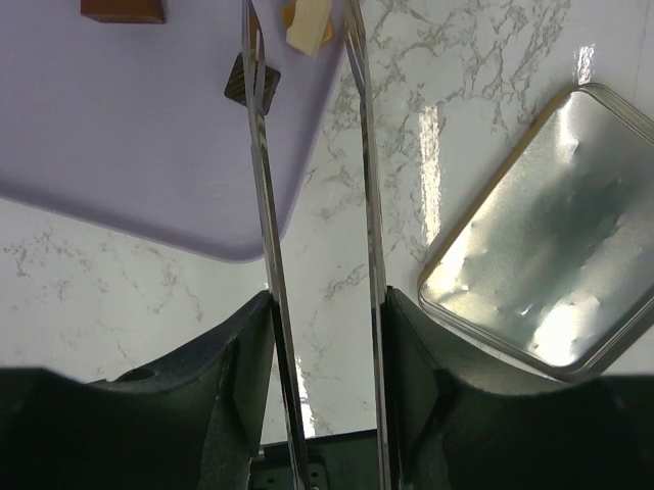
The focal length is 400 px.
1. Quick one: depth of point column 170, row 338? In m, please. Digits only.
0.308
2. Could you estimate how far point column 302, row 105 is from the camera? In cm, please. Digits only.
24.4
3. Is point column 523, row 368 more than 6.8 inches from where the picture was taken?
yes
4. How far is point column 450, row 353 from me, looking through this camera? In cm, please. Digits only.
8.6
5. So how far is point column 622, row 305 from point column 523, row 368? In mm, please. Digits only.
92
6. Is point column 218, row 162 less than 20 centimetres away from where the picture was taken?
no
